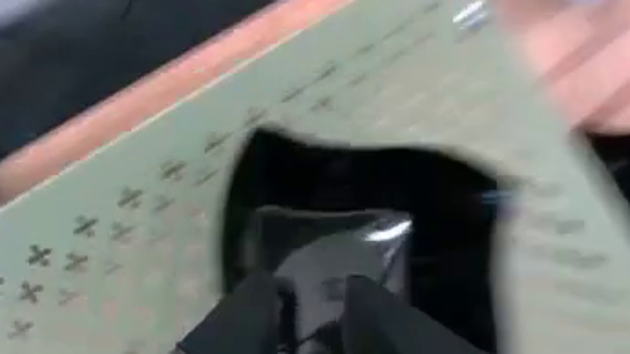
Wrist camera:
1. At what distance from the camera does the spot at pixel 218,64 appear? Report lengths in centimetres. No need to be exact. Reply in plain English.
The estimated depth of the spot at pixel 218,64 from the camera is 33 centimeters.
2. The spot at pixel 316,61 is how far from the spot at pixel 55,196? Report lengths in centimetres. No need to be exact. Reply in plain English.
The direct distance between the spot at pixel 55,196 and the spot at pixel 316,61 works out to 9 centimeters.
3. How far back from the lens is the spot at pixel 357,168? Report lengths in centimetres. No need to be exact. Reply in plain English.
The camera's distance to the spot at pixel 357,168 comes out to 20 centimeters.
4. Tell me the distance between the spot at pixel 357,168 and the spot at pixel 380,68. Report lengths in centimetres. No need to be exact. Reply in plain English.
The 3D distance between the spot at pixel 357,168 and the spot at pixel 380,68 comes to 4 centimeters.
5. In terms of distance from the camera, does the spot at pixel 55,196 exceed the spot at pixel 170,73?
No.
